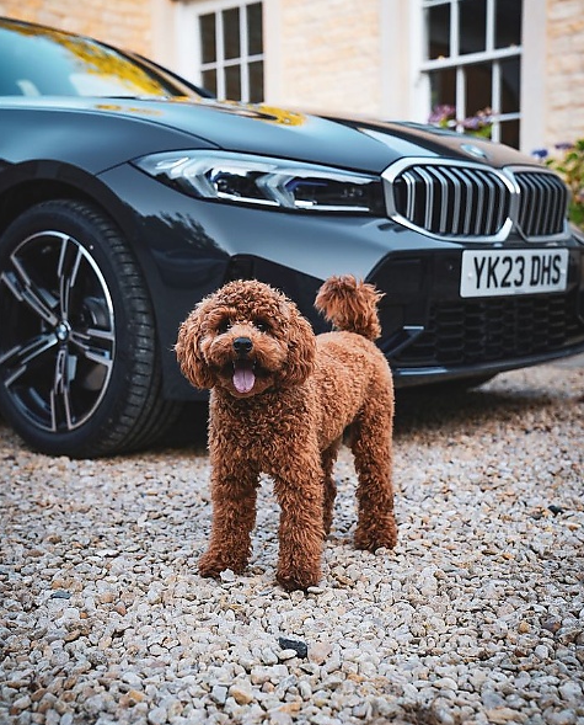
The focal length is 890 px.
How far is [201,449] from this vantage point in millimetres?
3582

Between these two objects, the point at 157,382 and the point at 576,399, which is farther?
the point at 576,399

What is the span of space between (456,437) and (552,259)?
849mm

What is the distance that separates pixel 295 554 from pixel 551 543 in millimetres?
781

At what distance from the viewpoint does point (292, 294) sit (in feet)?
9.74

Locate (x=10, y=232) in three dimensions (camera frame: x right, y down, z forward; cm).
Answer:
(-109, -50, 345)

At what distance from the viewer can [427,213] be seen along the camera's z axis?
325cm

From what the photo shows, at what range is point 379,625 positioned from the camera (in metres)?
1.97

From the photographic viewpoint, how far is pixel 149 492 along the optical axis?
295 cm

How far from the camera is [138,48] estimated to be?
9.50 metres

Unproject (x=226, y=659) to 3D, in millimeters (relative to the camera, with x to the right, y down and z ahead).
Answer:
(-131, 597, 1798)

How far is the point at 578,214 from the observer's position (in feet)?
19.8

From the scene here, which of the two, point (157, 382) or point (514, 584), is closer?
point (514, 584)

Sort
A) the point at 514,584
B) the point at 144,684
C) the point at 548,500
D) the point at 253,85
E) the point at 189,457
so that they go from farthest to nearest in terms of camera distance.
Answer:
the point at 253,85
the point at 189,457
the point at 548,500
the point at 514,584
the point at 144,684

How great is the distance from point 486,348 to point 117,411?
144 centimetres

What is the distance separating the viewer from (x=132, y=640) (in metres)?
1.88

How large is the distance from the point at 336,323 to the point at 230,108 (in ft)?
4.04

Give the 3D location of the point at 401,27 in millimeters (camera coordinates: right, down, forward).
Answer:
(922, -2819, 7514)

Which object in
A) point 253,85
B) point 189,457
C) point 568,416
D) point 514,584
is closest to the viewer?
point 514,584

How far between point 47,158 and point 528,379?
3109mm

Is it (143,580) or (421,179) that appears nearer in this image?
(143,580)

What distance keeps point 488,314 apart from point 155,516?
61.2 inches

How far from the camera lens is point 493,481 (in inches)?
121
